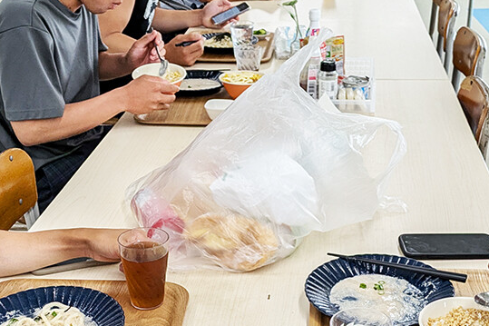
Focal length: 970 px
Let me know the depth of the blue patterned plate @ column 39, row 300. I need it in feet. Just the number. Answer: 4.5
